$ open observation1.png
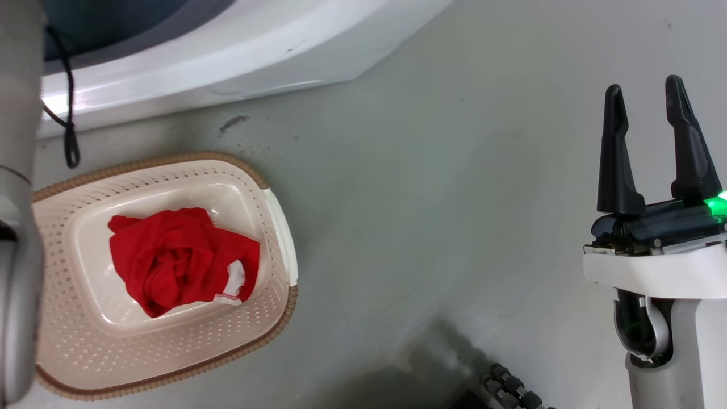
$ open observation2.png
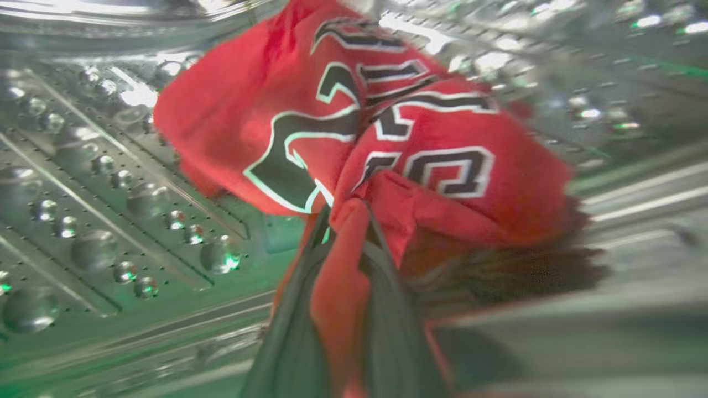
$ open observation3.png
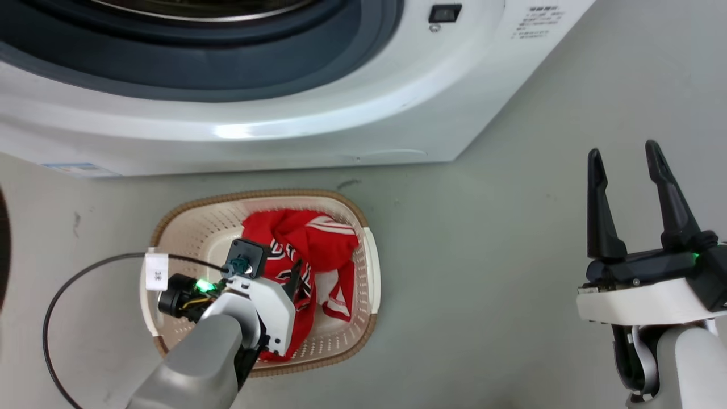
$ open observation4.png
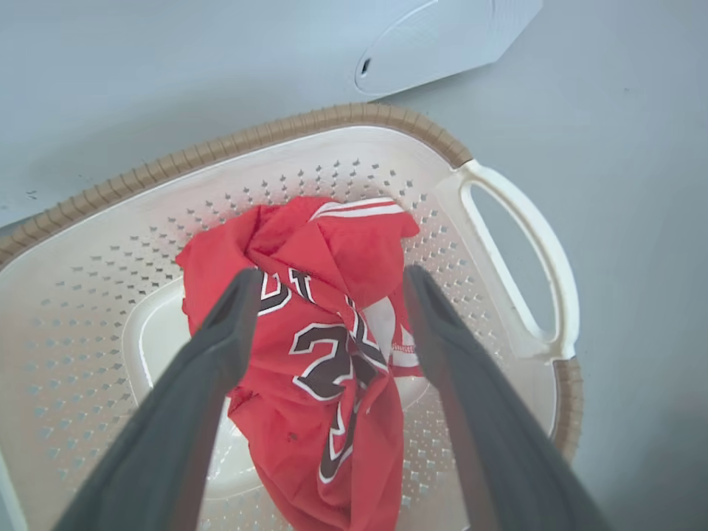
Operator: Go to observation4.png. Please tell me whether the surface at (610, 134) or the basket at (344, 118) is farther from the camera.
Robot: the surface at (610, 134)
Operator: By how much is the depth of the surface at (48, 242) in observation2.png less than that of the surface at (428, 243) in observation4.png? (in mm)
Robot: 115 millimetres
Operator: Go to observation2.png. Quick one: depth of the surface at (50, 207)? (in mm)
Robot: 188 millimetres
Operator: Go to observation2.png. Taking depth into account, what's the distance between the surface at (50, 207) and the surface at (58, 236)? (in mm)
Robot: 23 millimetres
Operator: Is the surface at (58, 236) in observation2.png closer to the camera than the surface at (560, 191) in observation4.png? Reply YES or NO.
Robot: YES
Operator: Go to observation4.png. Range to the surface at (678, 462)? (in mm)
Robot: 358 millimetres
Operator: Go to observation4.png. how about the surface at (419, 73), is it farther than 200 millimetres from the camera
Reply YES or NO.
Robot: YES
